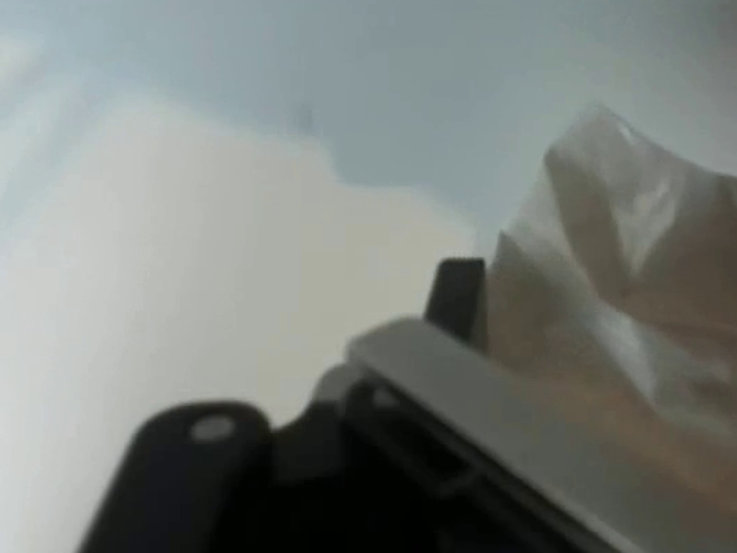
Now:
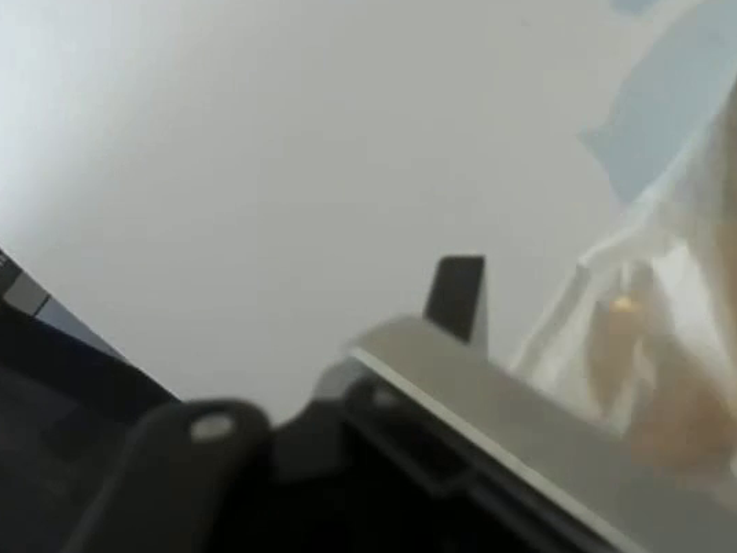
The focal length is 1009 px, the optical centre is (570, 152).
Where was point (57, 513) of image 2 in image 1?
out of view
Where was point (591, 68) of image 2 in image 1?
hidden
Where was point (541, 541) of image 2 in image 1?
on the gripper
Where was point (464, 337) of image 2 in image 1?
on the gripper
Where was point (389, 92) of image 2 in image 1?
hidden
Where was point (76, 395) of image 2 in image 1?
out of view
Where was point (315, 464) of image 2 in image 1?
on the gripper
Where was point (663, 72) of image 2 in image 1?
hidden
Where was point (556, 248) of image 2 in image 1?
out of view
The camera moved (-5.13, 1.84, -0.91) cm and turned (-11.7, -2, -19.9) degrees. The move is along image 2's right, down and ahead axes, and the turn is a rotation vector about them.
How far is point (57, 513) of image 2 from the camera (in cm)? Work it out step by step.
Match in image 1: out of view, so can't triangulate
Depth ≈ 101.2 cm
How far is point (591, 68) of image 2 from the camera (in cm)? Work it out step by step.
Match in image 1: hidden, so can't triangulate
Depth ≈ 24.7 cm
